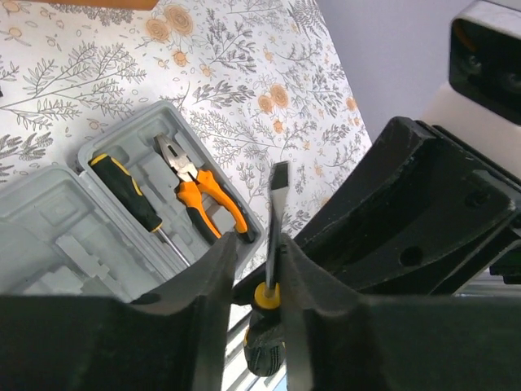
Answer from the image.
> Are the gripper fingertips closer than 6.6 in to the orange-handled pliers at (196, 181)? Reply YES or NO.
NO
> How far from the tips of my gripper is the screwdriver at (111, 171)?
About 18.8 cm from the screwdriver at (111, 171).
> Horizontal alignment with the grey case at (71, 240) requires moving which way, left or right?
Going by the photo, left.
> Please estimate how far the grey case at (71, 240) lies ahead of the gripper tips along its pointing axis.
Something like 5.8 cm.
